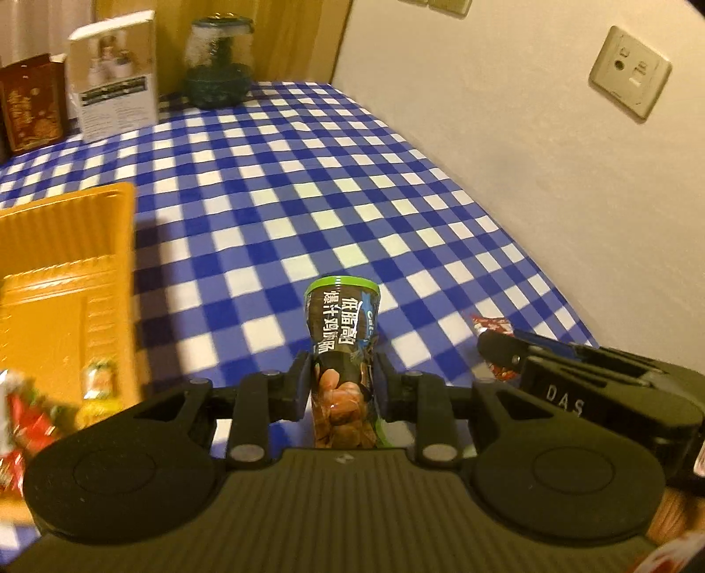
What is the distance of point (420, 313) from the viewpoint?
0.30 meters

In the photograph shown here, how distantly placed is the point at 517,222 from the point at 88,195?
511 mm

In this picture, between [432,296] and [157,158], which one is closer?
[432,296]

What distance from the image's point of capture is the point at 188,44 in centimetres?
39.4

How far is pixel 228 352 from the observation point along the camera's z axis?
23.6 cm

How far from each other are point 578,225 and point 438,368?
261 mm

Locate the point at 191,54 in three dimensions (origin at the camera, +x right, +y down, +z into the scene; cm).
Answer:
(-24.6, -36.4, 40.0)

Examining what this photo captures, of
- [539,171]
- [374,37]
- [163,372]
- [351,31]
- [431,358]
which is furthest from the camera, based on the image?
[351,31]

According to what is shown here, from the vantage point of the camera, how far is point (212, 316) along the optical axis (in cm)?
25.3

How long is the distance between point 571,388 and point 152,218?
0.38m

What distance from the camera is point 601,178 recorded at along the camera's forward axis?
28.1 cm

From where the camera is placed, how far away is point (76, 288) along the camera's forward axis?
23.3 centimetres

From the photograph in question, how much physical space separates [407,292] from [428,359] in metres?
0.07

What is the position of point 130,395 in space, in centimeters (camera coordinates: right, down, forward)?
(-11.5, 6.3, 14.3)

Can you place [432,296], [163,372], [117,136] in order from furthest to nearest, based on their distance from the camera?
[117,136], [432,296], [163,372]

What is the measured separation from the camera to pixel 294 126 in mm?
490

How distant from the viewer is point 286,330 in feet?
0.85

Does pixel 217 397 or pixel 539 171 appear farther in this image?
pixel 539 171

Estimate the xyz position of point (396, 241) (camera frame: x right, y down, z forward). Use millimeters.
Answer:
(60, -41, 359)

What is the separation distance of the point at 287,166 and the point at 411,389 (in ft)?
1.23

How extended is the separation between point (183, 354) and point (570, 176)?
1.479 feet

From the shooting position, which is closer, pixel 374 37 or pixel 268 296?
pixel 268 296

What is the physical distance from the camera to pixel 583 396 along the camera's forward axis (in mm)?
97
